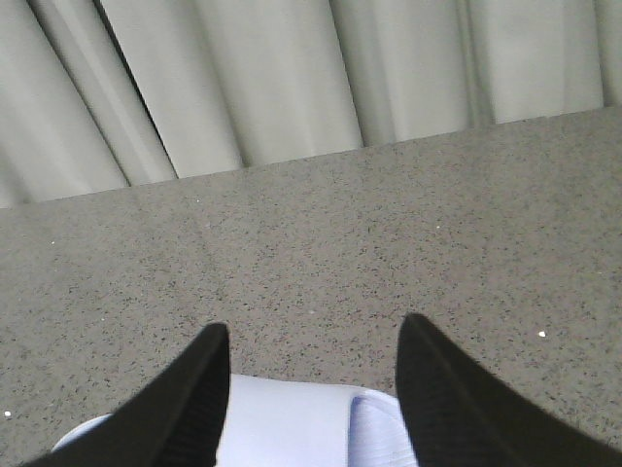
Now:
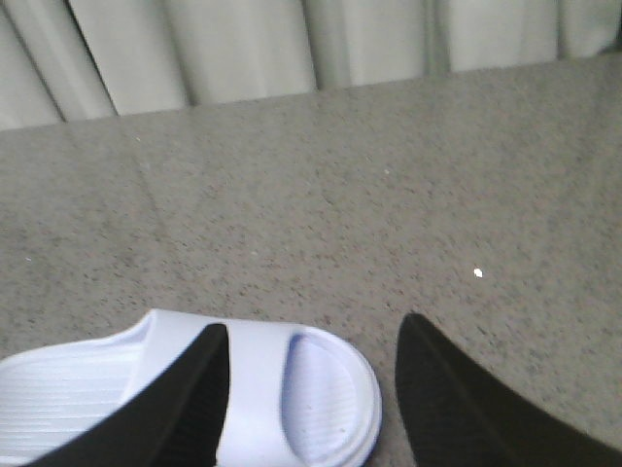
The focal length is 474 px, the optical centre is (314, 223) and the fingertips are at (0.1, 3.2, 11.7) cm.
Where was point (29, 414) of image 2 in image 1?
out of view
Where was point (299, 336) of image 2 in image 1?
[360, 398]
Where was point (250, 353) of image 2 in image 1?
[312, 415]
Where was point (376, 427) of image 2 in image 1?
out of view
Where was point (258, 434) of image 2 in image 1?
out of view
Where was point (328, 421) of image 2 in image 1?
out of view
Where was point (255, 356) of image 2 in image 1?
[317, 418]
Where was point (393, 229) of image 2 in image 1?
[449, 286]
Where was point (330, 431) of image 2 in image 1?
out of view
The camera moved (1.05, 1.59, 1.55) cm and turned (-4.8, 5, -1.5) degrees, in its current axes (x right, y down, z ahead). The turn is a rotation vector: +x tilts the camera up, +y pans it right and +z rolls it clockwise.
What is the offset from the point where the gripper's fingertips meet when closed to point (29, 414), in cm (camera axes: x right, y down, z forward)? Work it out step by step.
Match in image 1: out of view, so can't triangulate
Depth by eye ≈ 27.2 cm
Right of the camera ≈ -16.2 cm
Down from the camera ≈ 10.9 cm
From the fingertips = (right, down, depth) − fingertips = (-16.2, 10.9, 27.2) − (0.1, 3.2, 11.7) = (-16.3, 7.7, 15.5) cm
Would the fingertips close on that exact spot? no
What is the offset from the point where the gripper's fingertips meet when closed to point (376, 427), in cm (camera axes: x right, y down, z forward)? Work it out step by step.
Match in image 1: out of view, so can't triangulate
Depth by eye ≈ 23.4 cm
Right of the camera = (x − centre x) × depth / focal length = (376 − 314) × 23.4 / 474 = 3.1 cm
Down from the camera = (y − centre y) × depth / focal length = (427 − 223) × 23.4 / 474 = 10.1 cm
From the fingertips = (right, down, depth) − fingertips = (3.1, 10.1, 23.4) − (0.1, 3.2, 11.7) = (3.0, 6.9, 11.7) cm
Would the fingertips close on that exact spot? no
